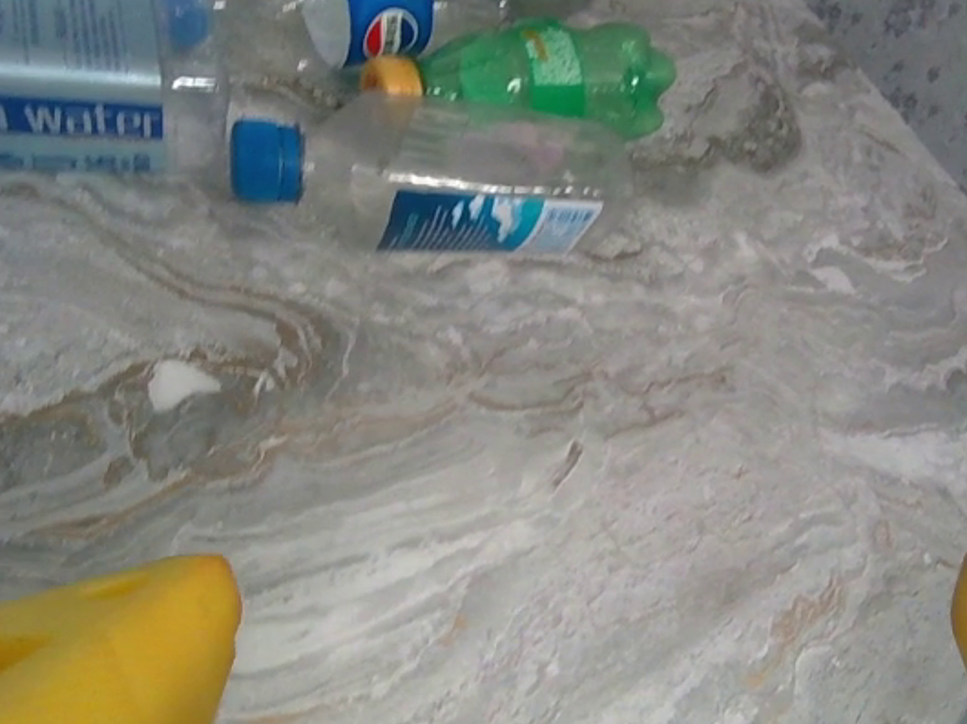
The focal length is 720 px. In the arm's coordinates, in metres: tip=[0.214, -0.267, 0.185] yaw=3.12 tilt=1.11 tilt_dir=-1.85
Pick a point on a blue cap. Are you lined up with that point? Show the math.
Blue cap: at (267, 161)
Where the gripper would land if it went straight down: (339, 713)
Gap right in the picture ≈ -0.067 m
Gap up in the picture ≈ 0.170 m
Picture right, in the arm's axes = (cos(yaw), sin(yaw)) = (cos(3.12), sin(3.12)) = (-1.000, 0.022)
Picture up, in the arm's axes = (-sin(yaw), cos(yaw)) = (-0.022, -1.000)
Move = gap right × picture right + gap up × picture up = -0.067 × (-1.000, 0.022) + 0.170 × (-0.022, -1.000) = (0.063, -0.171) m
Target = tip + move = (0.214, -0.267) + (0.063, -0.171) = (0.277, -0.438) m
Distance to move = √(0.063² + (-0.171)²) = 0.182 m
Lined up (within 0.02 m)? 0.182 ≥ 0.02, so no
